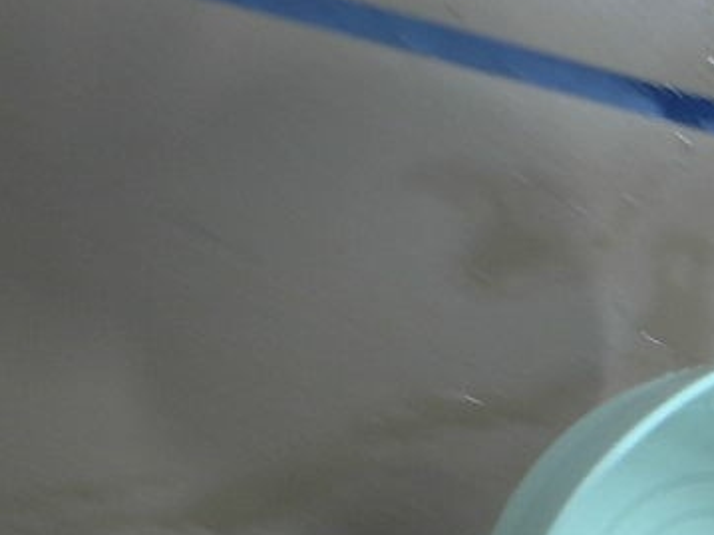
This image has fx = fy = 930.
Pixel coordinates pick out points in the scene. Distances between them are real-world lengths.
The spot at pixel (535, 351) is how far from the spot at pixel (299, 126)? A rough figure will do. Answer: Approx. 87 mm.
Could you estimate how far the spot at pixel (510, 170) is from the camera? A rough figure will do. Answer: Approx. 247 mm.
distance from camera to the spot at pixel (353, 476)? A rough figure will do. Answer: Approx. 239 mm.
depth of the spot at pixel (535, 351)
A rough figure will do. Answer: Approx. 250 mm.
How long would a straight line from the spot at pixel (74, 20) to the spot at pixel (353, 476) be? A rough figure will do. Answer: Approx. 131 mm.
